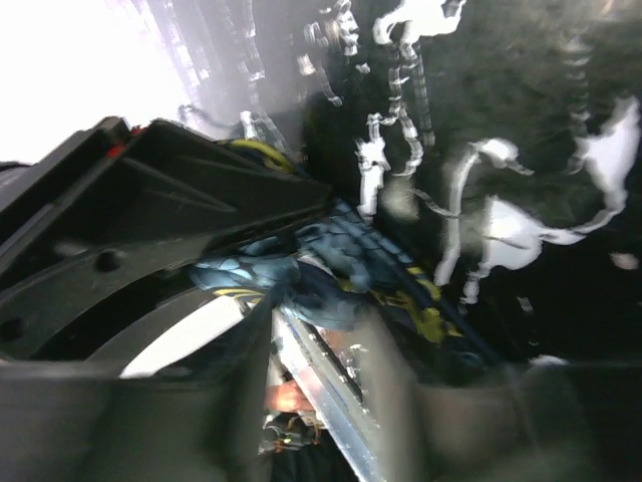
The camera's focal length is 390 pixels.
**Quick one: depth of the surface at x=236, y=21? Tell me briefly.**
152 mm, roughly.

**From this vantage point, how far off is the surface at x=435, y=49? Tell me briefly.**
Maybe 76 mm.

**ok so the surface at x=141, y=352 and the surface at x=100, y=69, which one is further away from the camera in this shot
Tell me briefly.**
The surface at x=100, y=69 is deeper.

**Give the 3D distance separating the surface at x=261, y=123 and the surface at x=290, y=84. Tell me briefly.**
Approximately 53 mm.

**I'm wondering how far the surface at x=141, y=352 is from the surface at x=236, y=21. Tell me briefly.**
roughly 141 mm

**which is nearer, the surface at x=504, y=34 or the surface at x=261, y=123
Tell me briefly.**
The surface at x=504, y=34 is the nearer one.

